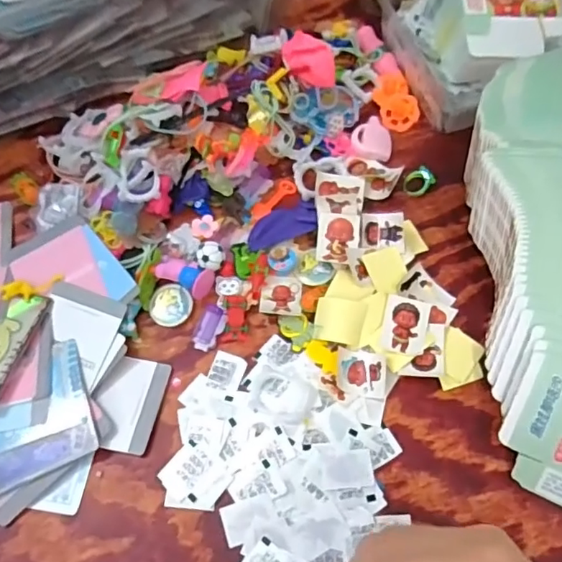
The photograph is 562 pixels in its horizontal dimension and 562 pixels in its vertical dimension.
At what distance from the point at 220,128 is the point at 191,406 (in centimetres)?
22.1

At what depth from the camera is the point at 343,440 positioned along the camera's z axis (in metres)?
0.361

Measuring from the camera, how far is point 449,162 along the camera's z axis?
45.2cm

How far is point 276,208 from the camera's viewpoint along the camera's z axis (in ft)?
1.457

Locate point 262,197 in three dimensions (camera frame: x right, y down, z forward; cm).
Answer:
(-1.5, -6.7, 44.7)

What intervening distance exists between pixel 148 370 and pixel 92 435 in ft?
0.182

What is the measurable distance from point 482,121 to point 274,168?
16.5 cm

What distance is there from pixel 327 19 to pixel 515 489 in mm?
437

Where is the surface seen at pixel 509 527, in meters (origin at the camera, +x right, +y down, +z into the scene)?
(0.139, 0.151, 0.337)

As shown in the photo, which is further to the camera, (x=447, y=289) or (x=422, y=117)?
(x=422, y=117)

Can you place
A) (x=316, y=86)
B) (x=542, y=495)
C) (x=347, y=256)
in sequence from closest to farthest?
(x=542, y=495) → (x=347, y=256) → (x=316, y=86)

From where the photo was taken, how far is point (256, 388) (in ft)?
1.244

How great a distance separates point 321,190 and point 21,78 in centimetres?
25.5

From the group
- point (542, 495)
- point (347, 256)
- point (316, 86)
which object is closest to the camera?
point (542, 495)

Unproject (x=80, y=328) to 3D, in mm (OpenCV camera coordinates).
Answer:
(-143, 34, 393)

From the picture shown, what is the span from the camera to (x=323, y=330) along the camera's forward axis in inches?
15.24

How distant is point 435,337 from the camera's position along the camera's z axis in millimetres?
381

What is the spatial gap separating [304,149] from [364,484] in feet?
0.857

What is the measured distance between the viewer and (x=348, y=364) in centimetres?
38.0

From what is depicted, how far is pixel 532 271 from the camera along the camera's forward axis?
0.358 meters

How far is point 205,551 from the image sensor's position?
1.111 ft

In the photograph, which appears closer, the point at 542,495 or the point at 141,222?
the point at 542,495

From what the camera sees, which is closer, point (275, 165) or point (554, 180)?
point (554, 180)
